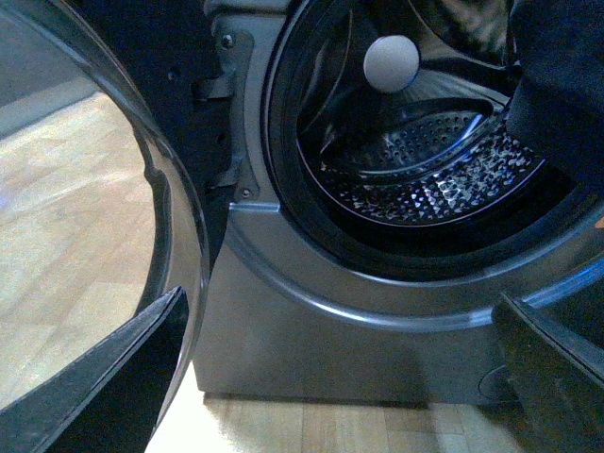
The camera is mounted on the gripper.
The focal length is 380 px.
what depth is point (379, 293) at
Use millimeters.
497 millimeters, roughly.
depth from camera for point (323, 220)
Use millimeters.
Somewhere near 455 millimeters.
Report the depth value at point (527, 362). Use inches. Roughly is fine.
3 inches.
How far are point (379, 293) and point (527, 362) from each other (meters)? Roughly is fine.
Close to 0.42 meters.
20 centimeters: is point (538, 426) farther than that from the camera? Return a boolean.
False
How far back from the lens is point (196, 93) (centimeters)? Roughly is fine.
Point (196, 93) sits about 31 centimeters away.
